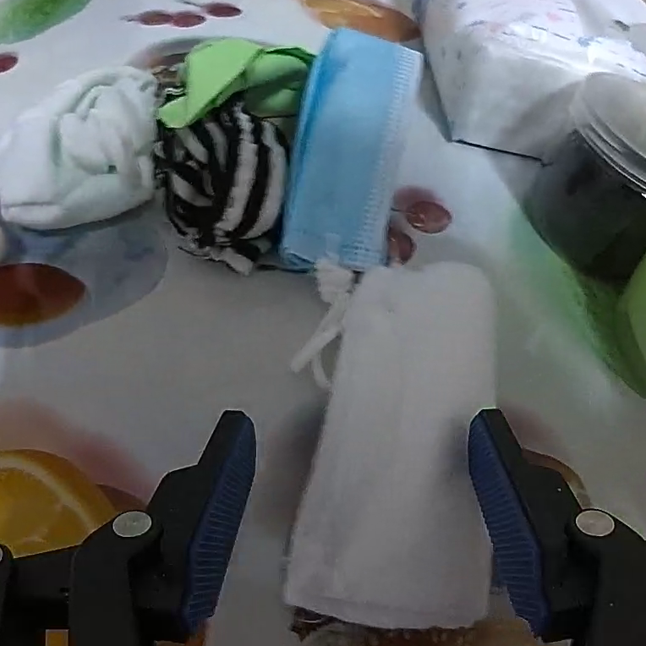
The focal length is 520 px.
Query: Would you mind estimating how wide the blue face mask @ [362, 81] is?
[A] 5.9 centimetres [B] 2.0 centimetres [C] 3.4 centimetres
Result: [C]
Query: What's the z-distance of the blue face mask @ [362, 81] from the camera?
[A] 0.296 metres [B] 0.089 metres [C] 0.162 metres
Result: [C]
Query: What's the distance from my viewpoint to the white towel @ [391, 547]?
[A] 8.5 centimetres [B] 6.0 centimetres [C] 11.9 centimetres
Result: [C]
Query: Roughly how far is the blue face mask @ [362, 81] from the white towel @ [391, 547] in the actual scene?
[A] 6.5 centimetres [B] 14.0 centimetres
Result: [B]
